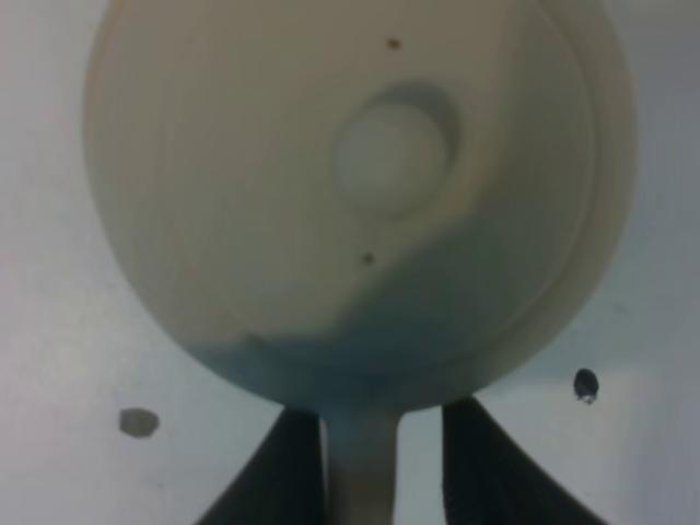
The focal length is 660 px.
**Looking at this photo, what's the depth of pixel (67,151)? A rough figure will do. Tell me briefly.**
Pixel (67,151) sits about 15 centimetres away.

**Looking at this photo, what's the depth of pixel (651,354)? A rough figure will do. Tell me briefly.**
Pixel (651,354) sits about 18 centimetres away.

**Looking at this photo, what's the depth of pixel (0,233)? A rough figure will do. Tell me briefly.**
Pixel (0,233) sits about 16 centimetres away.

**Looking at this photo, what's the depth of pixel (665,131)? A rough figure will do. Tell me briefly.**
Pixel (665,131) sits about 16 centimetres away.

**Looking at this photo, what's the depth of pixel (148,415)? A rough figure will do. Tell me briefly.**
Pixel (148,415) sits about 17 centimetres away.

